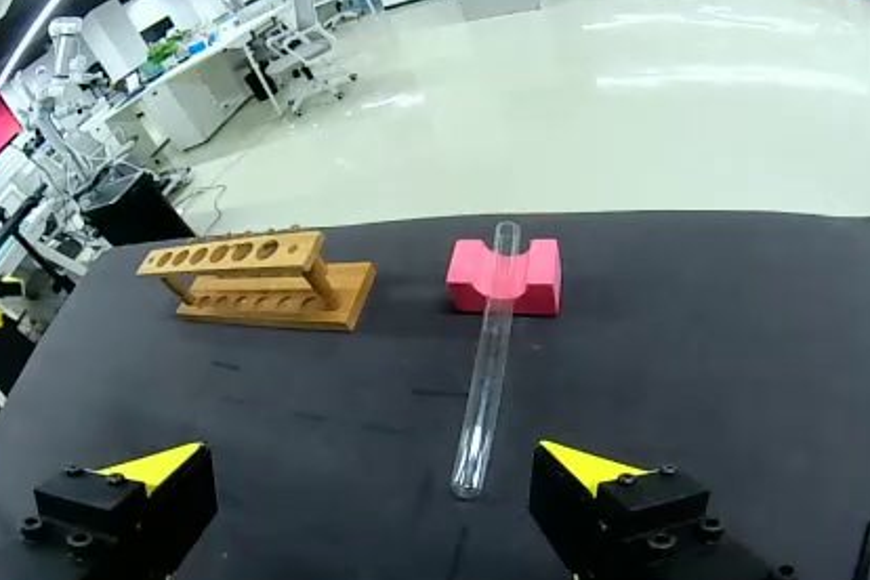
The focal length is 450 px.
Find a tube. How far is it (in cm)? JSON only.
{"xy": [492, 345], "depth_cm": 30.3}
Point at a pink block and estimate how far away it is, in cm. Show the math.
Location: (534, 286)
Edge pixels: (448, 277), (560, 277)
Size in pixels = 560 - 448 = 112 px
True size ≈ 8.0 cm
Distance = focal length · true size / size in pixels = 450 · 8.0 / 112 = 32.1 cm
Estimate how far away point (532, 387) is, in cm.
28.0
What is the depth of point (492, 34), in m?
2.886
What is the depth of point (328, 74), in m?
3.174
